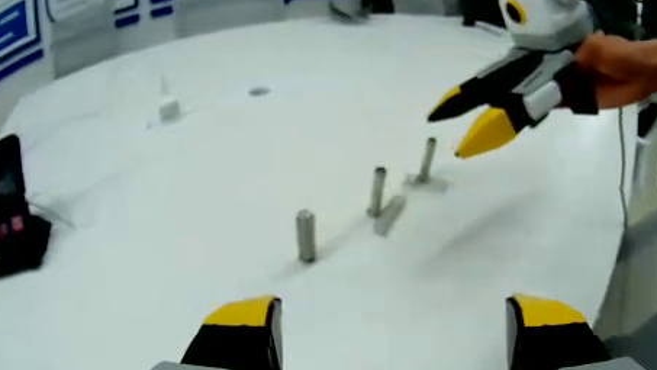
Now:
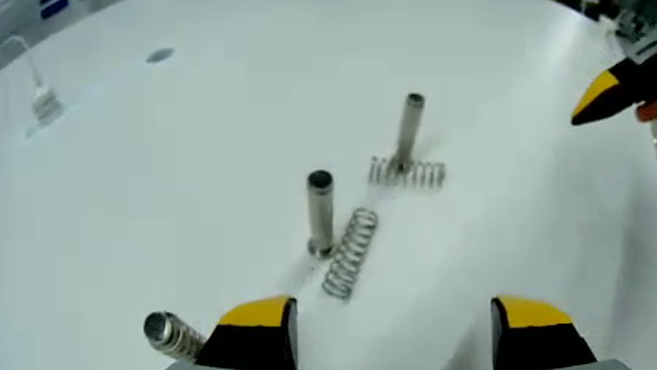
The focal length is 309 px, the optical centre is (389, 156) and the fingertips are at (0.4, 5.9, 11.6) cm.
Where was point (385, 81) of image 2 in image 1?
[418, 123]
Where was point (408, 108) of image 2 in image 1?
[428, 146]
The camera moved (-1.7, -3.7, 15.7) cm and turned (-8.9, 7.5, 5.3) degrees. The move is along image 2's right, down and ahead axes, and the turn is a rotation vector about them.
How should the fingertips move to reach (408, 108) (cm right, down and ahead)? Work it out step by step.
In image 1: (428, 146)
Lens distortion: small
Corrected for the turn = (428, 146) rotated by (8.9, -7.5, -5.3) degrees = (384, 96)
Disparity in x = 384 - 408 = -24 px
Pixels from centre = 384 - 389 = -5 px
Depth = (focal length · move right - pixels from centre · move ahead) / disparity = (309 · (-1.7) - (-5) · 15.7) / (-24) = (-525.3 - (-78.5)) / (-24) = -446.8 / (-24) = 18.6 cm
Right of the camera = (x - centre x) · depth / focal length = (408 - 389) · 18.6 / 309 = 1.1 cm
Down from the camera = (y - centre y) · depth / focal length = (108 - 156) · 18.6 / 309 = -2.9 cm
From the fingertips = (right, down, depth) - fingertips = (1.1, -2.9, 18.6) - (0.4, 5.9, 11.6) = (0.7, -8.8, 7.0) cm
Between the fingers? no
